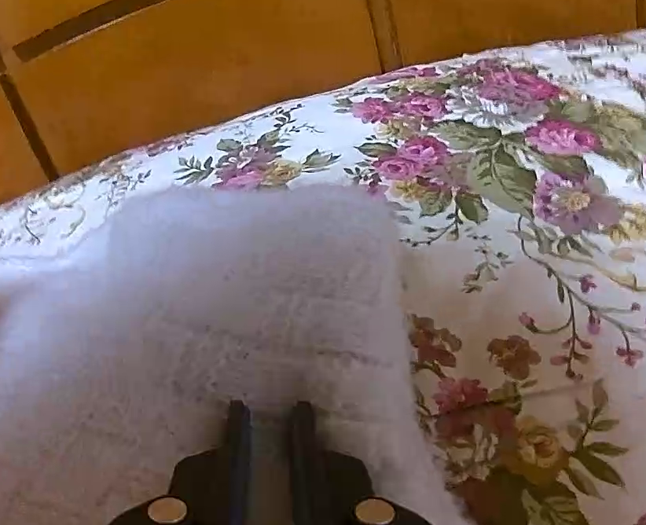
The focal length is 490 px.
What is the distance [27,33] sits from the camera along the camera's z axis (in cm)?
38.1

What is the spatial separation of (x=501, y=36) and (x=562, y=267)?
41.1 cm

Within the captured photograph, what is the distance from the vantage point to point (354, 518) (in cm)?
7.3

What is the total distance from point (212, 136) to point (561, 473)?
0.329m

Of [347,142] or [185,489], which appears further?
[347,142]

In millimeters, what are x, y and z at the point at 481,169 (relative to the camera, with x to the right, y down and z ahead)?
(92, -55, 267)

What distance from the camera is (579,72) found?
0.362m

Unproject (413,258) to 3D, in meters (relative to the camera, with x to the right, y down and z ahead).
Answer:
(0.041, -0.002, 0.217)

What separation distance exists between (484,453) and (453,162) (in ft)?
0.617

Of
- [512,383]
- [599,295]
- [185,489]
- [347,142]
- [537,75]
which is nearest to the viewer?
[185,489]

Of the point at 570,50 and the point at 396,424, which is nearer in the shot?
the point at 396,424

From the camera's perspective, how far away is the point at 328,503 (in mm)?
80

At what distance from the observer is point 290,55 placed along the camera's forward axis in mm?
464

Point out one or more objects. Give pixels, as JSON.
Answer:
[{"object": "white garment", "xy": [228, 288]}]

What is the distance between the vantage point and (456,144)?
0.297 m

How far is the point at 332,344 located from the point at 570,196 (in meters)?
0.182

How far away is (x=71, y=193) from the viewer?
0.350 meters

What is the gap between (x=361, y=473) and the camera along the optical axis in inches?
3.52
